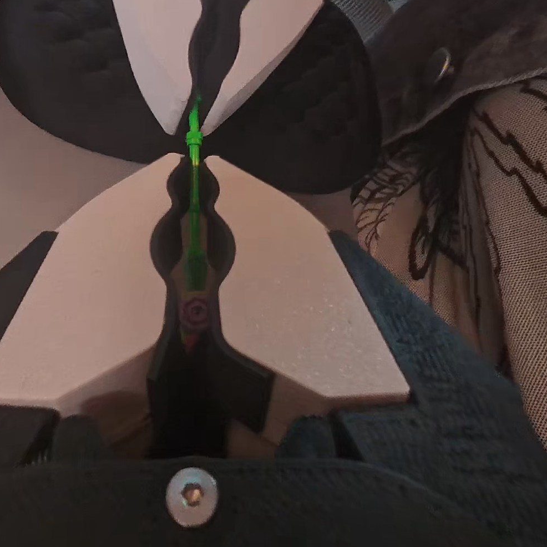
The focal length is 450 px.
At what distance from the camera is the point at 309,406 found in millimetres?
70

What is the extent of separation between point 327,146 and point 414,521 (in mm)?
167

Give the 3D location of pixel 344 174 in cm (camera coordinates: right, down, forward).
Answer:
(3.1, -4.8, 20.9)

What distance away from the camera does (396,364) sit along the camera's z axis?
7.6cm

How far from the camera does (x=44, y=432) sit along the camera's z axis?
6.0 cm

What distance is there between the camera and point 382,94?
238 millimetres

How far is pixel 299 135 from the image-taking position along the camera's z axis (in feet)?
0.63

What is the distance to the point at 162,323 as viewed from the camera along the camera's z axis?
0.07m

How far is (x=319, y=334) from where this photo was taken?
7.8cm

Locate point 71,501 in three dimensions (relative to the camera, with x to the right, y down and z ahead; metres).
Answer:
(-0.023, 0.024, 0.052)

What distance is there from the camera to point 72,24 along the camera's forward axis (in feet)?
0.48

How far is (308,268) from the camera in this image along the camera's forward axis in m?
0.09

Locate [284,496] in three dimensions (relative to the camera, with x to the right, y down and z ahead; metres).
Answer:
(0.000, 0.024, 0.056)
